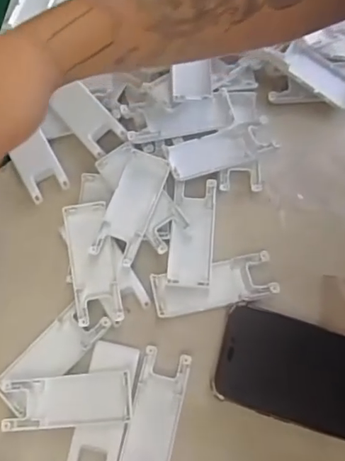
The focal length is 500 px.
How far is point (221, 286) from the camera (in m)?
0.427
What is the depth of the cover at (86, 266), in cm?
43.1
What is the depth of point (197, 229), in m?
0.442
